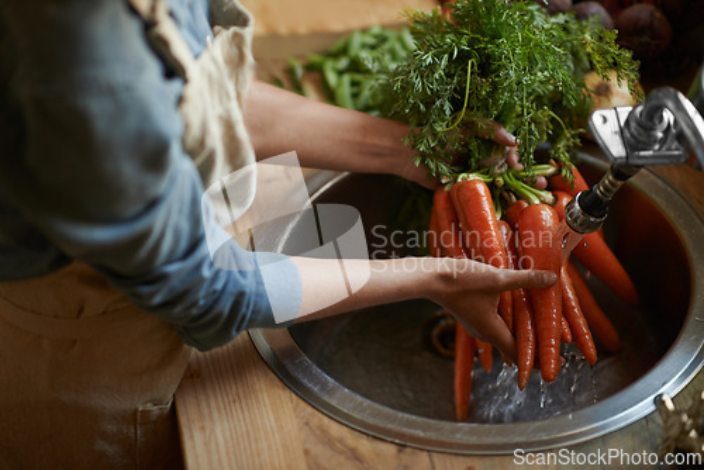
farther from camera: the faucet handle at x=637, y=137 or pixel x=486, y=169? -> Ranking the faucet handle at x=637, y=137 and pixel x=486, y=169 by depth, the farther comes out as pixel x=486, y=169.
What's the distance to the orange carrot at x=547, y=296 from the camera position? No need to be exact. -> The orange carrot at x=547, y=296 is at a depth of 987 mm.
Which of pixel x=396, y=355 and pixel x=59, y=37 is at the greater distance from the camera? -> Looking at pixel x=396, y=355 and pixel x=59, y=37, the one further back is pixel x=396, y=355.
Next, the distance between the orange carrot at x=547, y=296 and the faucet handle at x=637, y=137. No need to be exact. -> The distance of the orange carrot at x=547, y=296 from the faucet handle at x=637, y=137 is about 243 mm.
